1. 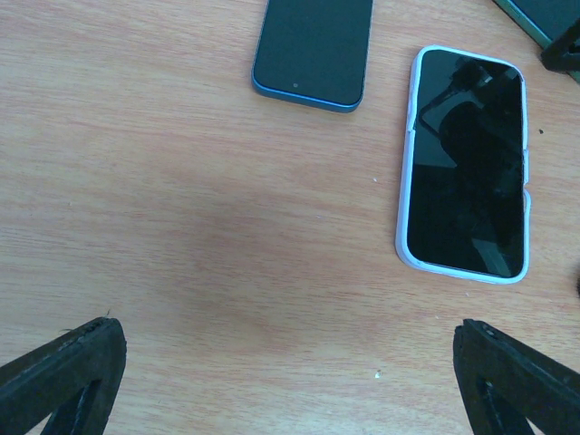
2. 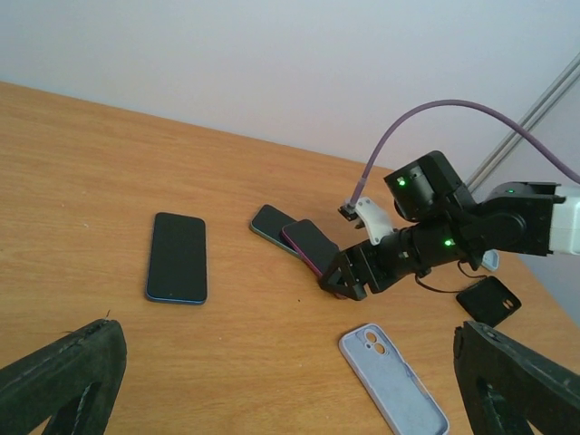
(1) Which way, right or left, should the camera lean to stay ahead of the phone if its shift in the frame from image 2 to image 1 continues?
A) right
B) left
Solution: A
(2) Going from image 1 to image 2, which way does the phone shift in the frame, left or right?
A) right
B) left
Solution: B
